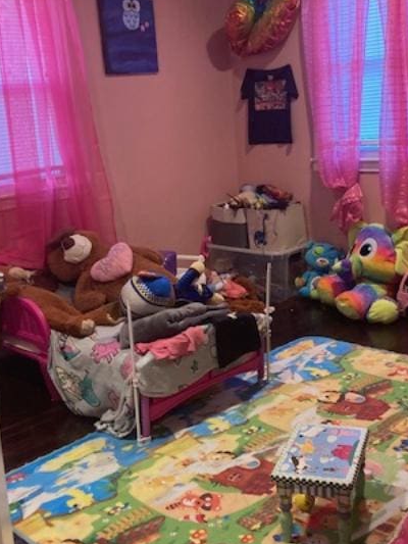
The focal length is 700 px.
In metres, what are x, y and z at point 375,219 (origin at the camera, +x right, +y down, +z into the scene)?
(1.10, -0.33, 4.45)

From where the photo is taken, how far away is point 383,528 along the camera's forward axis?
7.09 ft

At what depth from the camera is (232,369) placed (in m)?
3.14

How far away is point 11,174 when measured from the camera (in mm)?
3782

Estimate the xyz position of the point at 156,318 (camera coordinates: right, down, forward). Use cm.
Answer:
(-20, 20, 295)

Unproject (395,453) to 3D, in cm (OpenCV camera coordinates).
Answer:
(71, 67, 258)

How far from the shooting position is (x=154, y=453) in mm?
2722

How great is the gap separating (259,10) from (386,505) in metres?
3.39

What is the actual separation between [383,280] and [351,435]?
7.04 feet

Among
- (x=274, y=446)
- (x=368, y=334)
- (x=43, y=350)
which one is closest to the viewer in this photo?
(x=274, y=446)

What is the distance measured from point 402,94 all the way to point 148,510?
2797 mm

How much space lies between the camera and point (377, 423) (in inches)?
111

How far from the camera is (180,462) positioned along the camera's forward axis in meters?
2.64

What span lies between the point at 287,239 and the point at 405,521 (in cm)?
291

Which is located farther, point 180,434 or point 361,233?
point 361,233

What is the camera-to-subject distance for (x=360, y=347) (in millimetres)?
3672

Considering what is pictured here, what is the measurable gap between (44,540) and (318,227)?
308cm

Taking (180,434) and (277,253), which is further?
(277,253)

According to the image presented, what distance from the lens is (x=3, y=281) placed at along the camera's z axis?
1.57m

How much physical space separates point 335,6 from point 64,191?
199 cm

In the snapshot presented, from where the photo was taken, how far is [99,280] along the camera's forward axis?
3558mm

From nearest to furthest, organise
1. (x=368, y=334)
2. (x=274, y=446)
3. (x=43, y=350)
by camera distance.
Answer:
(x=274, y=446) → (x=43, y=350) → (x=368, y=334)
